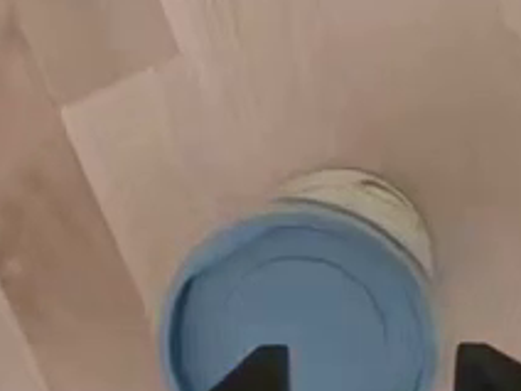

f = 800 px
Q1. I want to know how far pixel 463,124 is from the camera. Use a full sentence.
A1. Pixel 463,124 sits 24.5 cm from the camera.

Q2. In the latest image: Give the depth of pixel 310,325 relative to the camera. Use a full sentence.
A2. The estimated depth of pixel 310,325 from the camera is 18.1 cm.

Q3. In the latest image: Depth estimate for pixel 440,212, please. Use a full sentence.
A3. Measured from the camera, pixel 440,212 is 25.1 cm away.

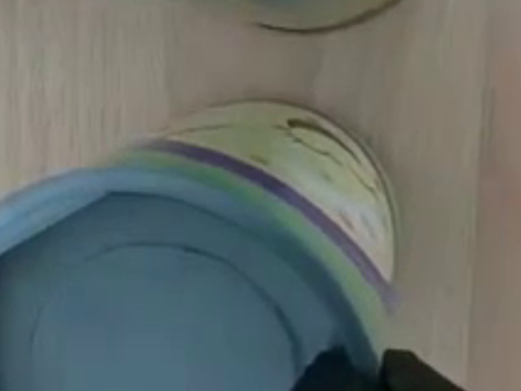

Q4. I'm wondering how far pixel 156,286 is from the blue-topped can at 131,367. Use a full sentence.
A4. In the real scene, the blue-topped can at 131,367 and pixel 156,286 are separated by 1.3 cm, point to point.

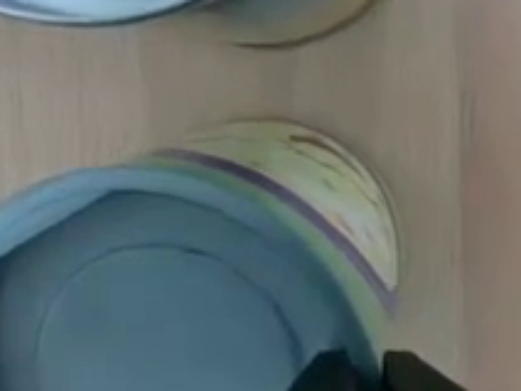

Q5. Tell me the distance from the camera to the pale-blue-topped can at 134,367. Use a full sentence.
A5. The distance between the camera and the pale-blue-topped can at 134,367 comes out to 11.0 cm.

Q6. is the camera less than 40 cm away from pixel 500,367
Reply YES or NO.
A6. YES

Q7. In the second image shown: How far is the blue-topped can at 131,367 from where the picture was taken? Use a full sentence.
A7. The blue-topped can at 131,367 has a depth from the camera of 11.1 cm.

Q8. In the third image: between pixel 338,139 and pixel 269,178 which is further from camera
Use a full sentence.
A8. Between pixel 338,139 and pixel 269,178, the greater distance from the camera belongs to pixel 338,139.

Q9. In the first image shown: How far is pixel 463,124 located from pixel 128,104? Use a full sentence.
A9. Taking depth into account, pixel 463,124 and pixel 128,104 are 10.8 cm apart.

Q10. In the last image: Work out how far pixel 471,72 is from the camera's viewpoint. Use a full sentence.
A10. Along the camera's viewing axis, pixel 471,72 is 21.6 cm out.

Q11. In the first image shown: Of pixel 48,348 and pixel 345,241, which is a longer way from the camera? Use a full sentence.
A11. Of the pair pixel 48,348 and pixel 345,241, the one farther out is pixel 48,348.

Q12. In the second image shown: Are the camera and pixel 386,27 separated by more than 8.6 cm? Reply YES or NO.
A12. YES

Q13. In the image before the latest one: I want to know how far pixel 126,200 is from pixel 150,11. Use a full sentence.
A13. The actual distance between pixel 126,200 and pixel 150,11 is close to 8.8 cm.

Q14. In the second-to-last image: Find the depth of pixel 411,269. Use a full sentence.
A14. From the lens, pixel 411,269 is about 17.9 cm away.

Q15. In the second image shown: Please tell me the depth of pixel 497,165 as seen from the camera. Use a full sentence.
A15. The range from the camera to pixel 497,165 is 21.8 cm.

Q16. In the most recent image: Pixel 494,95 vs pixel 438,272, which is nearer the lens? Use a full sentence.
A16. In the depth comparison of pixel 494,95 and pixel 438,272, the closer one is pixel 438,272.

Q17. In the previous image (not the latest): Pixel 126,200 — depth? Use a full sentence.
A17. From the lens, pixel 126,200 is about 10.6 cm away.

